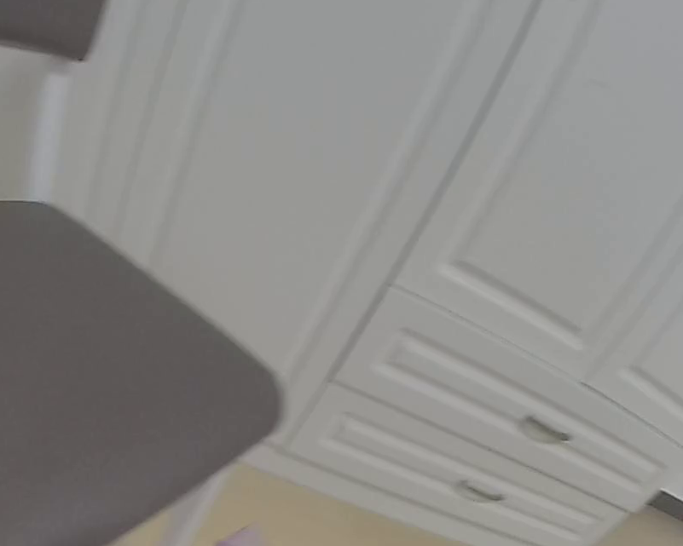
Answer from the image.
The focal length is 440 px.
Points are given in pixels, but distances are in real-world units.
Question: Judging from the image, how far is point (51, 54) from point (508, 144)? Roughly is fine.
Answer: Roughly 55 centimeters.

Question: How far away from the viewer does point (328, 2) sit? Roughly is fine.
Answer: The depth is 53 centimeters.

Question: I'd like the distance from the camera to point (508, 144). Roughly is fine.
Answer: About 60 centimeters.

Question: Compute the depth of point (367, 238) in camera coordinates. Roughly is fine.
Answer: Close to 64 centimeters.

